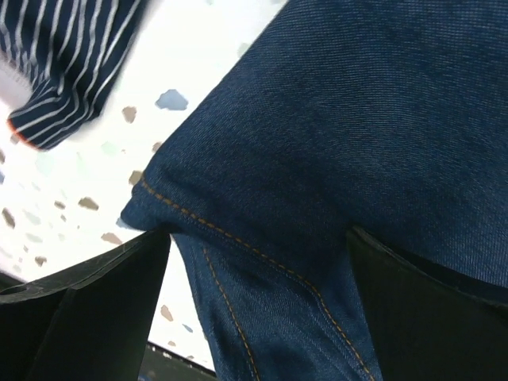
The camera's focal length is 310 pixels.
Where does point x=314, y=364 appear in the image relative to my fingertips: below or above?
In the image, point x=314, y=364 is below the fingertips.

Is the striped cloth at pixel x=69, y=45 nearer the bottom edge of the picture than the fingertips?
No.

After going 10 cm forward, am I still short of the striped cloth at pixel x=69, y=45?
no

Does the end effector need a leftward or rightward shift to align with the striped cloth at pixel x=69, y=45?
Left, that's it.

